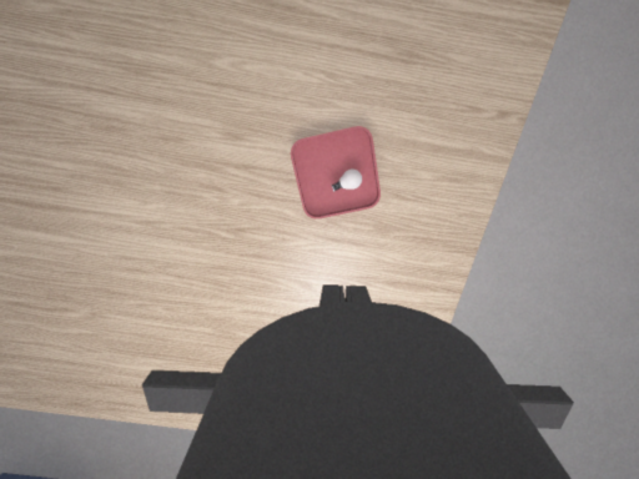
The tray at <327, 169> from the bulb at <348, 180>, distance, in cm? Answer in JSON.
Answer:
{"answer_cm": 3.5}
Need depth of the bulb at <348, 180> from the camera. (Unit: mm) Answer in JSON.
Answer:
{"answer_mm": 340}
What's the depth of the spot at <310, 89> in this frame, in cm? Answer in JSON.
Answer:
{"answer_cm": 33.1}
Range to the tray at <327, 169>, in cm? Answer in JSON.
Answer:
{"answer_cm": 35.8}
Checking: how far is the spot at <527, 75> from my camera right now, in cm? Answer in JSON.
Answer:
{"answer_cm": 32.4}
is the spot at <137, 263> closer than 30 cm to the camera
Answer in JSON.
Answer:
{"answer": false}
